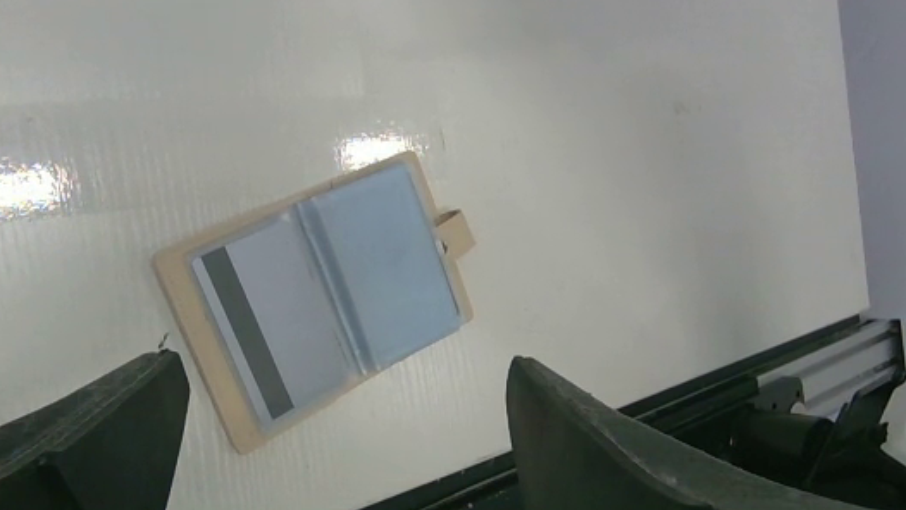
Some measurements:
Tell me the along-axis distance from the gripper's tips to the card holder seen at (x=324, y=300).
~0.128 meters

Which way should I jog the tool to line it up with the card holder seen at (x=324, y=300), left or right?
left

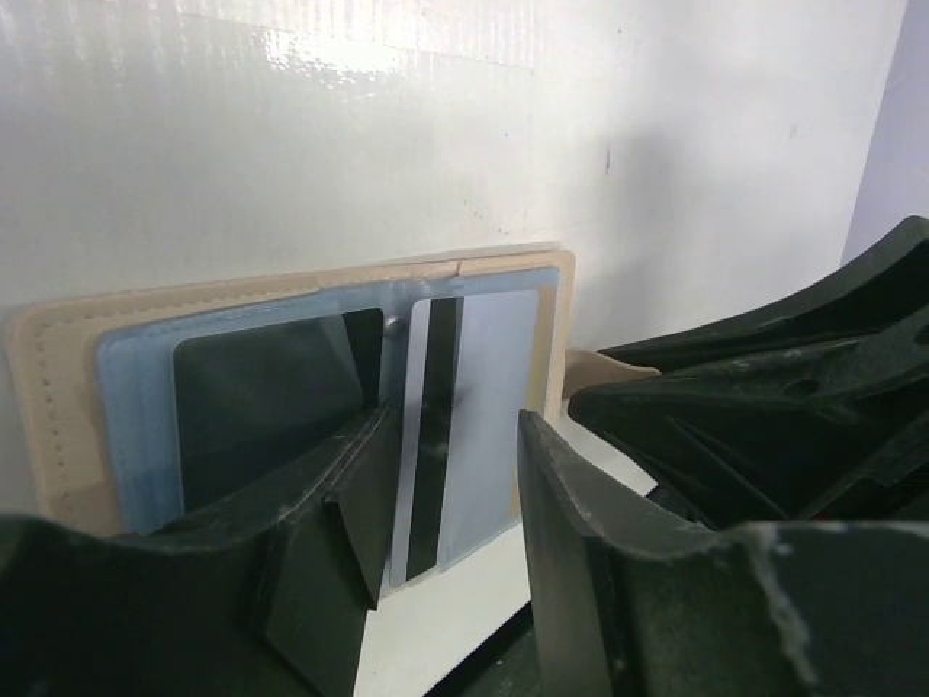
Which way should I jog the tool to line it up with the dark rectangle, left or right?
left

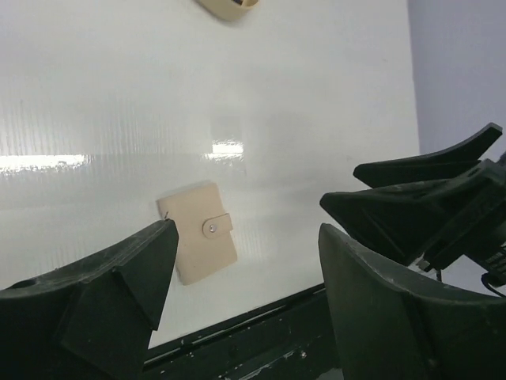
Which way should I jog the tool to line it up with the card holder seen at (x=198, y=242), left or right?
left

